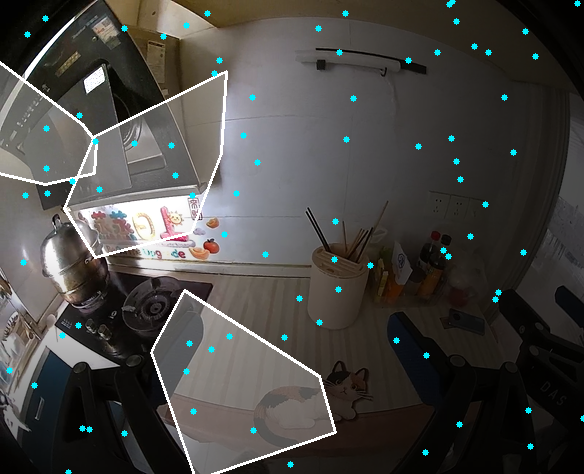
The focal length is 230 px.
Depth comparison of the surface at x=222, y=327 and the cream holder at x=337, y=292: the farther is the surface at x=222, y=327.
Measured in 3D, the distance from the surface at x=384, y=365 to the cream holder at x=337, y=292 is 25 centimeters.
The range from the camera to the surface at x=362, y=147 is 54 centimeters.
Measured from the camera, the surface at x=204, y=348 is 55 centimeters away.
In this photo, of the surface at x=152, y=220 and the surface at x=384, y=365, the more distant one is the surface at x=152, y=220.
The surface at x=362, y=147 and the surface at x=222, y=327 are 65 centimeters apart.
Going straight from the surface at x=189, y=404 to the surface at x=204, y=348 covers 17 centimeters.
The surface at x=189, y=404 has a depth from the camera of 41 centimeters.
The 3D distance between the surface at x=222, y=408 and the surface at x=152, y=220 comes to 68 centimeters.
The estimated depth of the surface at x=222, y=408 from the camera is 41 centimeters.
